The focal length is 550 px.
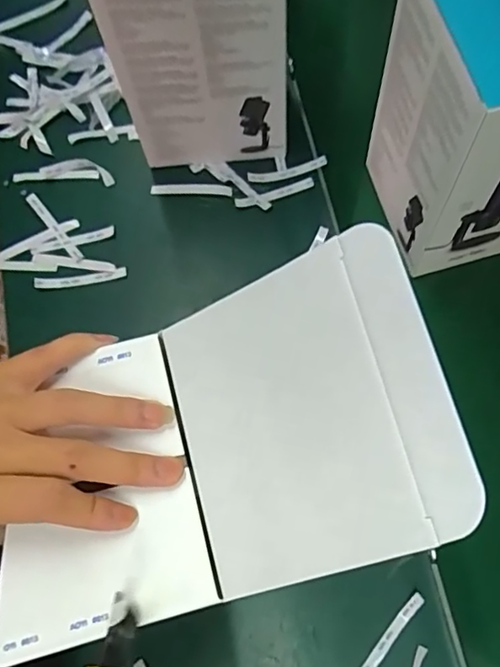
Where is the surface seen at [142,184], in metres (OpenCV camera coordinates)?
(-0.110, -0.153, 0.633)

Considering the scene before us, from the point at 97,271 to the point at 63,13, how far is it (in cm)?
35.1

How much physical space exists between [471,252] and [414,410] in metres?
0.381

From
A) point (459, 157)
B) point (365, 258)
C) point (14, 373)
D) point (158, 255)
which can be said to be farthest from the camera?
point (158, 255)

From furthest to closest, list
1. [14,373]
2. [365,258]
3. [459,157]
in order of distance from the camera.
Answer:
[459,157] > [14,373] > [365,258]

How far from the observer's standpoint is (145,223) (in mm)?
618

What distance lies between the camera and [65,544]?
278 millimetres

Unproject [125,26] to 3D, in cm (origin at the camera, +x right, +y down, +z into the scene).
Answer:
(-9.3, -23.4, 47.5)

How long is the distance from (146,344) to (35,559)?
12.3 cm

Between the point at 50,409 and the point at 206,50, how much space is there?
14.24 inches

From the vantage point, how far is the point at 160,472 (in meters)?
0.280

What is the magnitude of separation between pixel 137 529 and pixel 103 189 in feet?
1.460

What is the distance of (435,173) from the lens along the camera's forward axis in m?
0.466

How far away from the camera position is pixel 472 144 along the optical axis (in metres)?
0.403

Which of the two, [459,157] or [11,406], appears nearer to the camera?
[11,406]

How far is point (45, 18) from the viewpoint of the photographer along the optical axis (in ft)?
2.393

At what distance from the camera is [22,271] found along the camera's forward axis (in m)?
0.601

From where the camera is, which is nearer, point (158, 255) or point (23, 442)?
point (23, 442)

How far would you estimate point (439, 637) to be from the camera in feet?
1.430

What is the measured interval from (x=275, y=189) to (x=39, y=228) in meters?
0.252

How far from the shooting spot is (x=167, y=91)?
1.773ft

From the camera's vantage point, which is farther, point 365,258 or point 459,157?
point 459,157

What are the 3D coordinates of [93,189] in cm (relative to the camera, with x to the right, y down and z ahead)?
(-16.2, -14.6, 63.4)
